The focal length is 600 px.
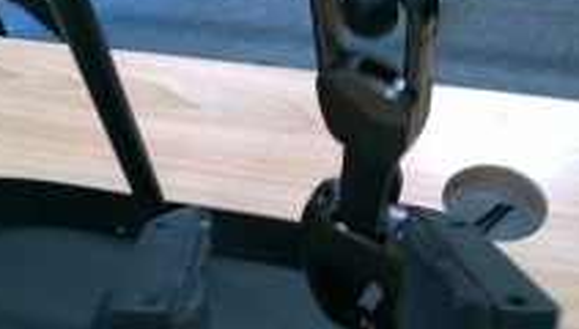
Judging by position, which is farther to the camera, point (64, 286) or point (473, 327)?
point (64, 286)

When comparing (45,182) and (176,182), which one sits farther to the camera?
(176,182)

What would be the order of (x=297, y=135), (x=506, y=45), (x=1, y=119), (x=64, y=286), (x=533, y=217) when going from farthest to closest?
(x=506, y=45), (x=1, y=119), (x=297, y=135), (x=533, y=217), (x=64, y=286)

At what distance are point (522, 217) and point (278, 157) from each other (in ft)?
0.43

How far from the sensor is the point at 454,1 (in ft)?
5.38

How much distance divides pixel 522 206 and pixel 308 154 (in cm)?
11.4

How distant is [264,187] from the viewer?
32.0 cm

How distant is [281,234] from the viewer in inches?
10.44

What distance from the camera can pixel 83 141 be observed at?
1.155ft

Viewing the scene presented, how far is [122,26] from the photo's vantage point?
1.66m

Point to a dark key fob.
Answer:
[360, 185]

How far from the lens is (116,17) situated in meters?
1.69

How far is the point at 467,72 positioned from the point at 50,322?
1.33 meters

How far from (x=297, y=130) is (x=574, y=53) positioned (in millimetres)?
1326

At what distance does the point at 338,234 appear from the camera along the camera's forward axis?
189 millimetres

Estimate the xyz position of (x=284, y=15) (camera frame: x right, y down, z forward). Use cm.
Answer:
(-1.7, -39.7, 164.5)

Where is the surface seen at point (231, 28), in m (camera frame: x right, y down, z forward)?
(-0.155, -0.357, 1.618)

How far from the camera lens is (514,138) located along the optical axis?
0.33 metres
